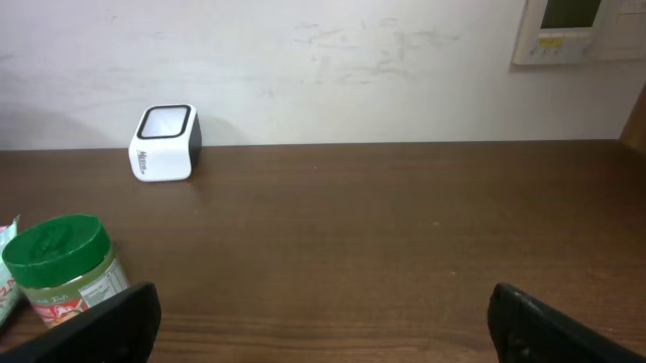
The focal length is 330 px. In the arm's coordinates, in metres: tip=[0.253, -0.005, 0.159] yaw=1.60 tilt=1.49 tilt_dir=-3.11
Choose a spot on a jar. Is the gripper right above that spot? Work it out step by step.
Jar: at (59, 257)
Where the gripper would land: below the picture
Error right in the picture ≈ -0.199 m
Error up in the picture ≈ 0.117 m
Picture right, in the arm's axes = (cos(yaw), sin(yaw)) = (cos(1.60), sin(1.60)) = (-0.029, 1.000)
Picture up, in the arm's axes = (-sin(yaw), cos(yaw)) = (-1.000, -0.029)
Move = error right × picture right + error up × picture up = -0.199 × (-0.029, 1.000) + 0.117 × (-1.000, -0.029) = (-0.111, -0.202) m
New position = tip + move = (0.253, -0.005) + (-0.111, -0.202) = (0.142, -0.207) m
Length of the move = √((-0.111)² + (-0.202)²) = 0.230 m
Lined up (within 0.02 m)? 0.230 ≥ 0.02, so no
